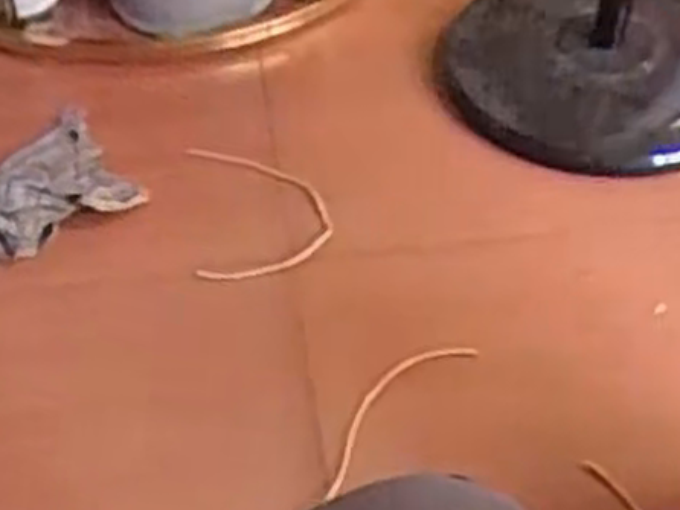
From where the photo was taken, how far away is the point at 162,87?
128.2 centimetres

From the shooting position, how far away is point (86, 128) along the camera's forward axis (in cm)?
125.2

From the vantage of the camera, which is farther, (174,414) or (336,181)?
(336,181)

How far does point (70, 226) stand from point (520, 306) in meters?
0.459

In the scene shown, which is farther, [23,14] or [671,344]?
[23,14]

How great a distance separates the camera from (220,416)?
1.039 meters

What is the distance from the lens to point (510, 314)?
111.9cm

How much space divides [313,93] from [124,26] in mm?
232

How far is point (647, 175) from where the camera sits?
123.5cm

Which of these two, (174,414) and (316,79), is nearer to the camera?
(174,414)

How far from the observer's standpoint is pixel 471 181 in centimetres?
129.2

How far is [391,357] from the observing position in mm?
1119

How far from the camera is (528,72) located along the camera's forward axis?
131.2 cm

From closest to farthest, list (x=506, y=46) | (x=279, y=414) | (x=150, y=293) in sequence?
(x=279, y=414)
(x=150, y=293)
(x=506, y=46)

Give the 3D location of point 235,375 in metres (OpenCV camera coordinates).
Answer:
(-0.098, 0.113, 1.089)

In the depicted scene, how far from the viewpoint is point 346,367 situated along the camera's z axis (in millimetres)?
1116

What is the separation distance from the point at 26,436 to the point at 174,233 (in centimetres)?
27.6

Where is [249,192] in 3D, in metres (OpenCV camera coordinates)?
(-0.095, -0.065, 1.223)

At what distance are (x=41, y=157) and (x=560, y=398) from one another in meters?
0.584

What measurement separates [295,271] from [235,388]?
0.500 ft

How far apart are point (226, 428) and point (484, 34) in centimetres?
55.7

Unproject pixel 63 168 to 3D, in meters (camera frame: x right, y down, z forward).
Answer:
(-0.291, -0.092, 1.226)

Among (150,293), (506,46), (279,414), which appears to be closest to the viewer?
(279,414)
